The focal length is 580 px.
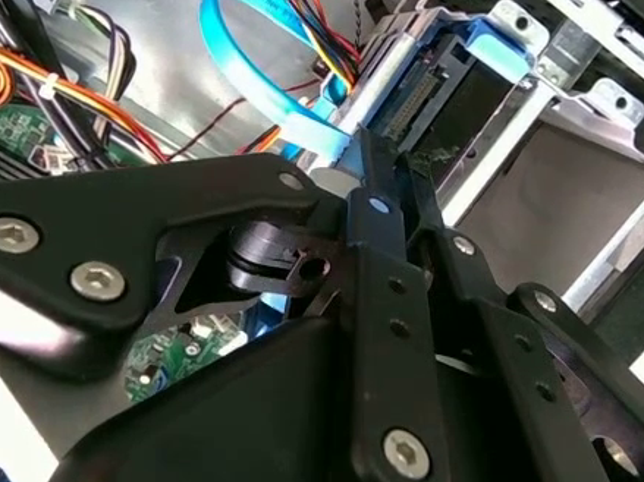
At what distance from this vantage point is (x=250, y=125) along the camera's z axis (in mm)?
314

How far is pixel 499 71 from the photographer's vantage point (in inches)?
5.95

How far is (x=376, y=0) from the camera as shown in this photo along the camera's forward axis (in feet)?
0.932

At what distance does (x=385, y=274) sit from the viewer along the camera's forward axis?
0.095 m

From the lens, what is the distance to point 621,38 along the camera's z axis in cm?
13.9

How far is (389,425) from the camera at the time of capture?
6.8 cm

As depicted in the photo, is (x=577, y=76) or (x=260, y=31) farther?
(x=260, y=31)

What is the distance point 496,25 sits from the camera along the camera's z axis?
0.148 m

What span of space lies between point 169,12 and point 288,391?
26.8 centimetres

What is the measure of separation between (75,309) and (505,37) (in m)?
0.128

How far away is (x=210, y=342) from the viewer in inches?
13.32

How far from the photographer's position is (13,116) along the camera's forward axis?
0.294m

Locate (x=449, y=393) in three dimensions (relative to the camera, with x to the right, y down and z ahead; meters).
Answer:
(0.019, 0.023, 0.087)

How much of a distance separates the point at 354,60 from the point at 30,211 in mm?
151

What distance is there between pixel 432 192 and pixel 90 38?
0.228m

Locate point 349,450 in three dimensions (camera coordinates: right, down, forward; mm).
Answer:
(3, 23, 64)

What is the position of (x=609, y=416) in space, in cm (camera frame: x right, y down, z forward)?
(4.9, 3.0, 9.8)

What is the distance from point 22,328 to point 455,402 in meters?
0.058

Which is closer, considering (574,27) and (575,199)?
(574,27)

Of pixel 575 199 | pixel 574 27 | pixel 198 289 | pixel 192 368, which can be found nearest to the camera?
pixel 198 289

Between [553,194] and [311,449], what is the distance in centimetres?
20.3

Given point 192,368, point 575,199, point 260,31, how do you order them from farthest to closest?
point 192,368
point 260,31
point 575,199

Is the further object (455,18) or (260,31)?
(260,31)
